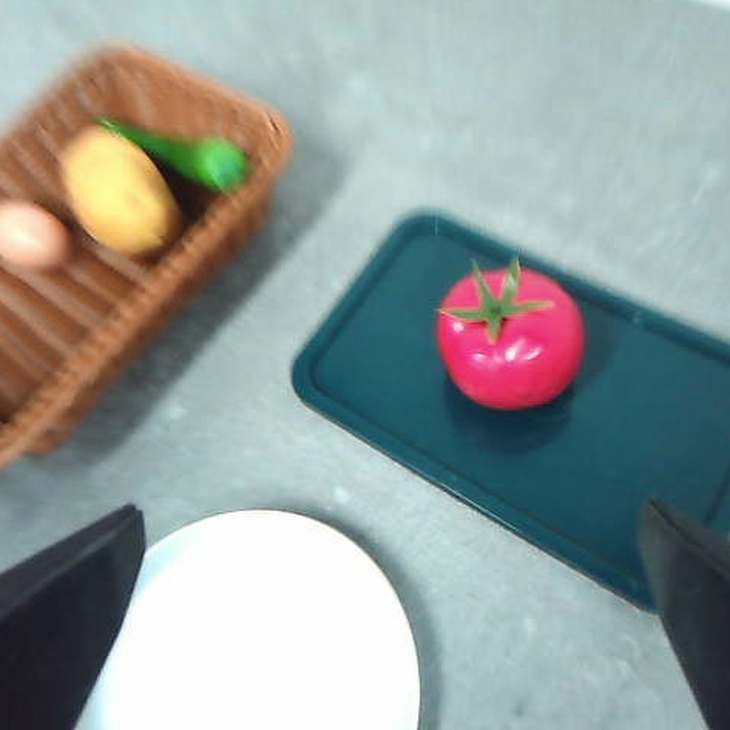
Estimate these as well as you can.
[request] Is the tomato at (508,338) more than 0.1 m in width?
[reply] No.
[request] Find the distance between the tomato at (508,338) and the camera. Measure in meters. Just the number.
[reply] 0.362
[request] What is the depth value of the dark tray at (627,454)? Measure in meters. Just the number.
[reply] 0.394
